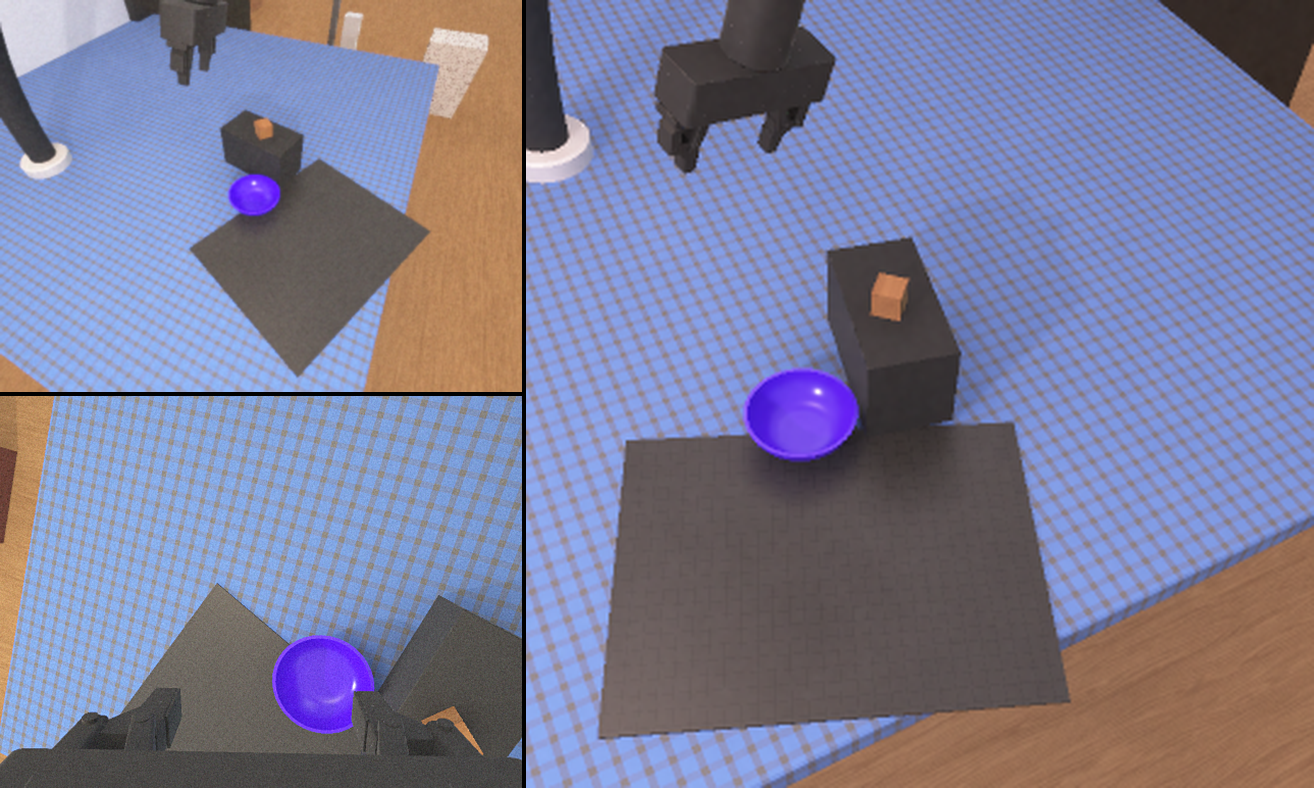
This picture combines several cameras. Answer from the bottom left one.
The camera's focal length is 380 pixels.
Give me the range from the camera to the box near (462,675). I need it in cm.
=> 25.8 cm.
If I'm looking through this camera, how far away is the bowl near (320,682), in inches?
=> Its depth is about 14.5 in.
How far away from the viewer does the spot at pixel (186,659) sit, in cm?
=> Depth: 40.7 cm.
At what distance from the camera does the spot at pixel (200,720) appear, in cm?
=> Maybe 41.1 cm.
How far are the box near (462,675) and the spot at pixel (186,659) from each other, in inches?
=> Somewhere around 10.4 in.
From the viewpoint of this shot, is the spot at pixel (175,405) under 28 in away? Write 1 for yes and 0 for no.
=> 1
